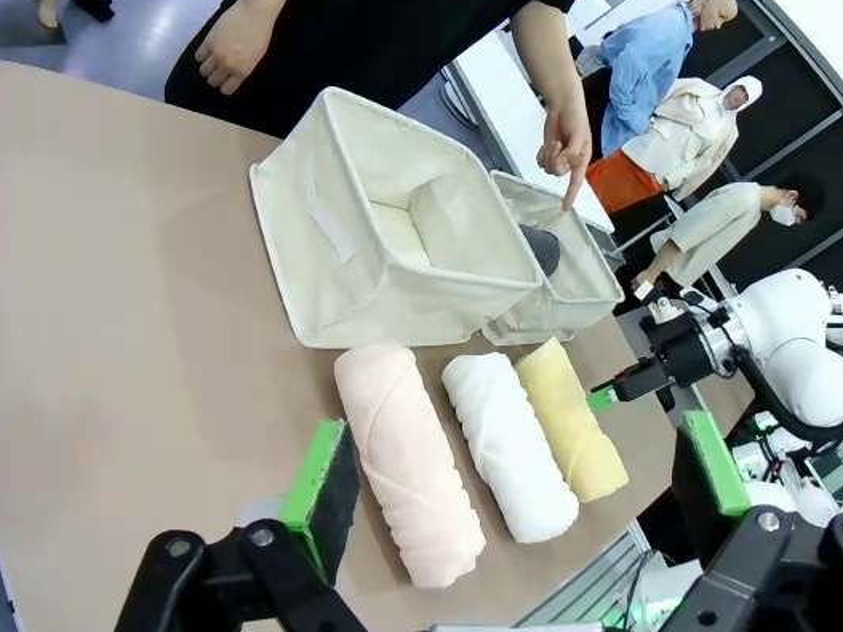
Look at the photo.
Camera-to-pale pink towel at pixel (400,437) range?
Options: 0.459 m | 0.165 m | 0.275 m | 0.099 m
0.459 m

camera to the pale yellow towel at pixel (589,460) distance pls
Options: 0.695 m | 0.477 m
0.695 m

Find the true width of the white towel at pixel (514,460).
Options: 0.050 m | 0.080 m
0.080 m

